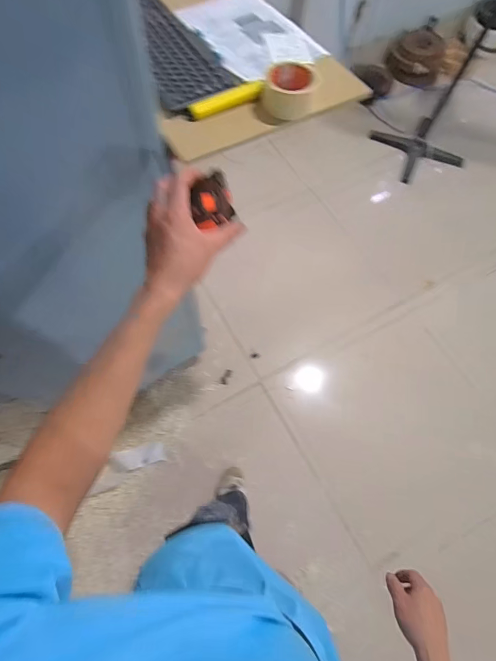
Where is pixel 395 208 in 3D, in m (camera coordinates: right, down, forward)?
(0.853, -0.706, 2.054)

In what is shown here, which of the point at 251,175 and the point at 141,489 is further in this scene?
the point at 251,175

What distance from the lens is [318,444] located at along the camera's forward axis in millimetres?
1482

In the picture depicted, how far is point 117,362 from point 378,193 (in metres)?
2.086

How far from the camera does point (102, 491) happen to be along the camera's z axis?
1.334 m

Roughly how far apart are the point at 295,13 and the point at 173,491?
231.7 cm

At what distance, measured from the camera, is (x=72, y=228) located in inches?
25.45

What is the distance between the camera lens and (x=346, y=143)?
2.071 metres

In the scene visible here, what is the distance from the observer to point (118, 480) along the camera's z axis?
1358 mm

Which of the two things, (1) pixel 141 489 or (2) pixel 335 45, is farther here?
(2) pixel 335 45

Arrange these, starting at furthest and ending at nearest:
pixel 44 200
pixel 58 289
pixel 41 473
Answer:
1. pixel 58 289
2. pixel 44 200
3. pixel 41 473

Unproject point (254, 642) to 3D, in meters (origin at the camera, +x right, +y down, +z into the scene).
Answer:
(0.006, 0.276, 0.314)

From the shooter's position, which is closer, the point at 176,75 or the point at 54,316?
the point at 176,75

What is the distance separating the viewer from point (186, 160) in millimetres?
579

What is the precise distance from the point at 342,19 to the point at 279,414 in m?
2.083

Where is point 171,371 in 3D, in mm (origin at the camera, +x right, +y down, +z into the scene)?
(-316, 169, 1465)

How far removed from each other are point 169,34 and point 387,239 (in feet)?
5.710

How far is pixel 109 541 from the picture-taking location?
1.287 meters

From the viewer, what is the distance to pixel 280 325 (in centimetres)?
156.2

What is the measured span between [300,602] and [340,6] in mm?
2469

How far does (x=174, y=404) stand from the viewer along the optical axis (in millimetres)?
1455

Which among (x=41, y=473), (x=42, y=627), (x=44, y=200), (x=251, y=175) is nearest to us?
(x=42, y=627)

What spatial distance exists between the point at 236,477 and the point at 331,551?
43.8 centimetres
